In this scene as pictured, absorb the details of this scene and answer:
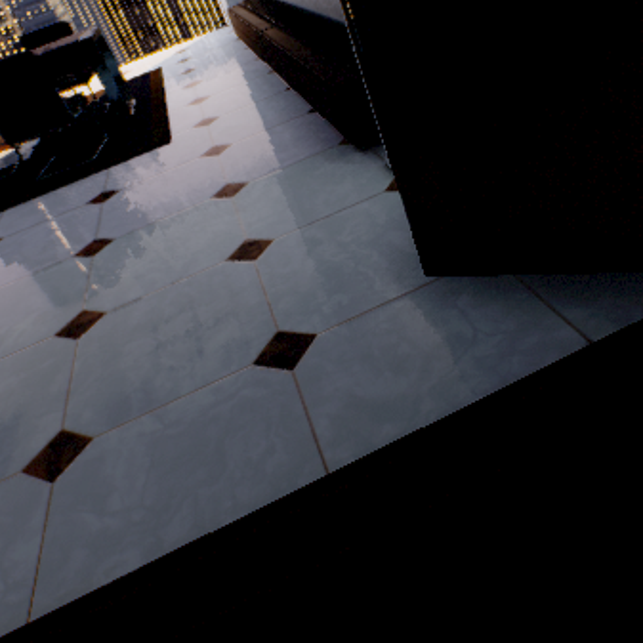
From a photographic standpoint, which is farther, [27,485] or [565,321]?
[27,485]

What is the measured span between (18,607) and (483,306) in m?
1.41

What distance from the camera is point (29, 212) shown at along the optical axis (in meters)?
4.05

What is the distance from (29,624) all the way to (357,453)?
83cm

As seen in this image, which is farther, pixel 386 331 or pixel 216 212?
pixel 216 212

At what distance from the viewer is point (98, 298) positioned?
2.73 meters

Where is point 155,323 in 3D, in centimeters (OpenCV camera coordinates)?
(-63, -1, 240)

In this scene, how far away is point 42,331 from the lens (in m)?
2.67

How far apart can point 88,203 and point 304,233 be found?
190 centimetres

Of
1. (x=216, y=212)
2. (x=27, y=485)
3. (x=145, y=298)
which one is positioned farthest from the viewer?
(x=216, y=212)

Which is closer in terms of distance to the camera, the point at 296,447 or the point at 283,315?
the point at 296,447

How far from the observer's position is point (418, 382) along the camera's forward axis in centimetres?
169

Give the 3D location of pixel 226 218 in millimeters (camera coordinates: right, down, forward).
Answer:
(-460, -516, 2953)

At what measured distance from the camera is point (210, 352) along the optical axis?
213 centimetres

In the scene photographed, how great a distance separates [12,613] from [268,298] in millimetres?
1144

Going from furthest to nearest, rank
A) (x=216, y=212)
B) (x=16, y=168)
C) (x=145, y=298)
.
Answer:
(x=16, y=168), (x=216, y=212), (x=145, y=298)

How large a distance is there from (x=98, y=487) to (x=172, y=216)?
1.71 metres

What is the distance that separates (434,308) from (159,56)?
7217 mm

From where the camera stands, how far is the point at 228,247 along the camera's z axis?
270cm

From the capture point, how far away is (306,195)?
285 centimetres

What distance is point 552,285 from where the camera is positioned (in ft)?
5.88

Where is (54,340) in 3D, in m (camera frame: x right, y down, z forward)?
(-1.07, 0.06, 2.57)

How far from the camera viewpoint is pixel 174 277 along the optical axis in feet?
8.68
